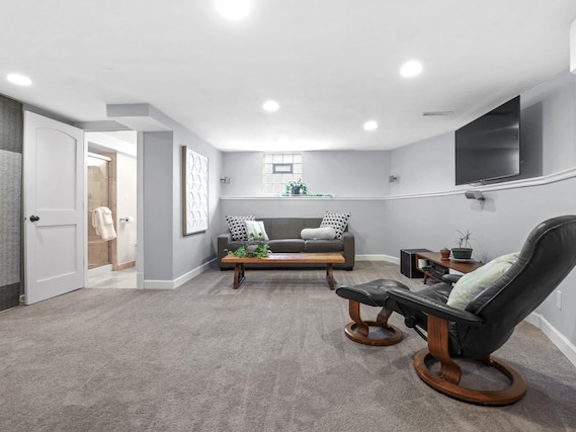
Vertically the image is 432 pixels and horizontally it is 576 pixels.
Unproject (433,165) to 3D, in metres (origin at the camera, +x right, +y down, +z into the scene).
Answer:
(2.42, -0.84, 4.99)

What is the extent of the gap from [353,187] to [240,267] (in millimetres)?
3081

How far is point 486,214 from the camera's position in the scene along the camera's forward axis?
3.54m

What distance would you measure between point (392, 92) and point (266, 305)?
258cm

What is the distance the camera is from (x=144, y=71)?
2.63 m

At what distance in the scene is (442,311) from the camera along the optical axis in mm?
1570

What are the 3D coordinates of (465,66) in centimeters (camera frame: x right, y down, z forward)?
(148, -125, 251)

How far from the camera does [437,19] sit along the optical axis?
6.20 feet

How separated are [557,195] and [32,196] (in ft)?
16.4

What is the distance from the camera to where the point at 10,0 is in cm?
176

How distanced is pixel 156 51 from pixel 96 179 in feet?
12.2

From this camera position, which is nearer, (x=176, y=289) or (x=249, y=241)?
(x=176, y=289)

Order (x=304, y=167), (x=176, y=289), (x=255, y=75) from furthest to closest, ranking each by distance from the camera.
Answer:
(x=304, y=167) > (x=176, y=289) > (x=255, y=75)

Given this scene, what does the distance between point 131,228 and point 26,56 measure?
3857 mm

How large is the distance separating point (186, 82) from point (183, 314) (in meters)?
2.24

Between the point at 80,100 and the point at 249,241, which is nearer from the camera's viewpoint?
the point at 80,100

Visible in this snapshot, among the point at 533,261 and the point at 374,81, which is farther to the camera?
the point at 374,81

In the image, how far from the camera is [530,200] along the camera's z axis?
2.72m

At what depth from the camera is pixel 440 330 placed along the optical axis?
1.68 m

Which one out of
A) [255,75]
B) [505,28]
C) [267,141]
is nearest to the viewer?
[505,28]

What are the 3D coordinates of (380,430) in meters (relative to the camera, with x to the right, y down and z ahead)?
(0.43, 0.99, 1.39)

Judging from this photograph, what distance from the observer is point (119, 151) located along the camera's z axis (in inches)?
205

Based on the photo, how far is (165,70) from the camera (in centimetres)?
262
